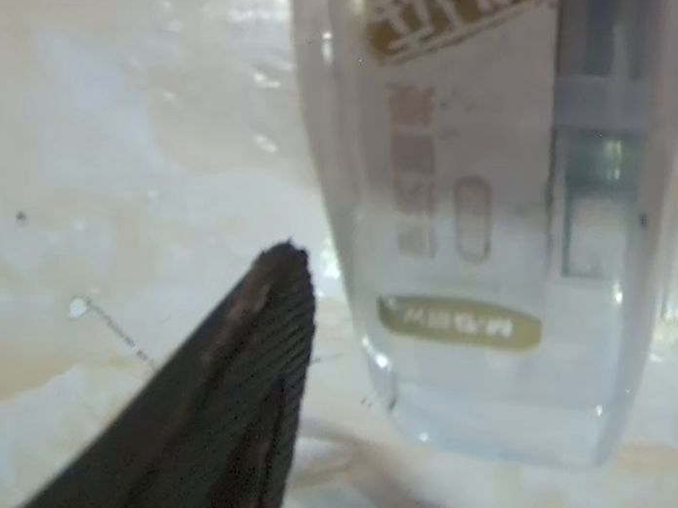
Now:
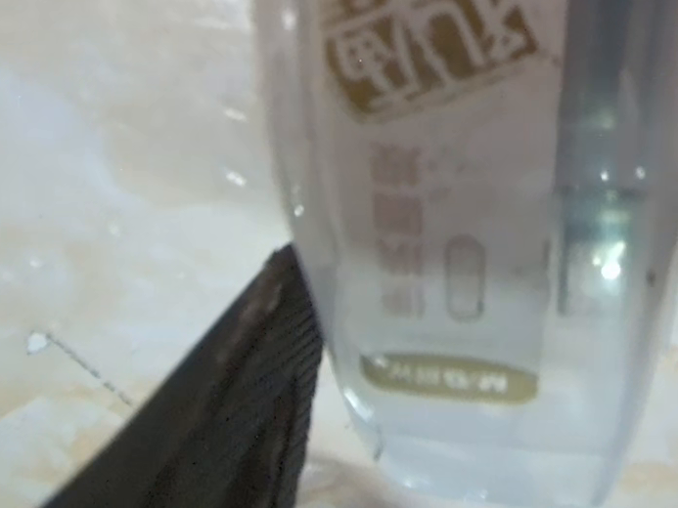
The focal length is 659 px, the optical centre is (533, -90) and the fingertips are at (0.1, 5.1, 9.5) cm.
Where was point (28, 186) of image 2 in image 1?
[79, 150]
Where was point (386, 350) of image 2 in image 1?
[401, 292]
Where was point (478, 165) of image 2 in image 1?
[484, 104]
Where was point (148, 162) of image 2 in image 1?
[187, 128]
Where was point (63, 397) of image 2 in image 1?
[98, 366]
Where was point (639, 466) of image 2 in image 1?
[644, 448]
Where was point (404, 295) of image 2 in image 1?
[417, 235]
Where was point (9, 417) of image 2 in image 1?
[47, 386]
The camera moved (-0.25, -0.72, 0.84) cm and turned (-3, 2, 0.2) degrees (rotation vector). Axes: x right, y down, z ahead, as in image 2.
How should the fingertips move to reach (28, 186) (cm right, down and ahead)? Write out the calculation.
Match in image 1: (79, 150)
Lens distortion: small
Without the rotation = (79, 150) rotated by (3, -2, -0.2) degrees = (54, 119)
Disparity in y = 119 - 186 = -67 px
Pixels from centre = 119 - (-90) = 209 px
Depth = (focal length × move down - pixels from centre × move ahead) / disparity = (659 × (-0.72) - 209 × 0.84) / (-67) = (-474.48 - 175.56) / (-67) = -650.04 / (-67) = 9.7 cm
Right of the camera ≈ -7.4 cm
Down from the camera ≈ 3.8 cm
Offset = (right, down, depth) - fingertips = (-7.4, 3.8, 9.7) - (0.1, 5.1, 9.5) = (-7.5, -1.3, 0.2) cm
If I closed now, would that point be between the fingertips? no
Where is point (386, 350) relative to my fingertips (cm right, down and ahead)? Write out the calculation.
Match in image 1: (401, 292)
Lens distortion: small
Without the rotation = (401, 292) rotated by (3, -2, -0.2) degrees = (382, 250)
Disparity in y = 250 - 350 = -100 px
Pixels from centre = 250 - (-90) = 340 px
Depth = (focal length × move down - pixels from centre × move ahead) / disparity = (659 × (-0.72) - 340 × 0.84) / (-100) = (-474.48 - 285.6) / (-100) = -760.08 / (-100) = 7.6 cm
Right of the camera ≈ -1.7 cm
Down from the camera ≈ 4.7 cm
Offset = (right, down, depth) - fingertips = (-1.7, 4.7, 7.6) - (0.1, 5.1, 9.5) = (-1.8, -0.4, -1.9) cm
If I closed now, would that point be between the fingertips? maybe
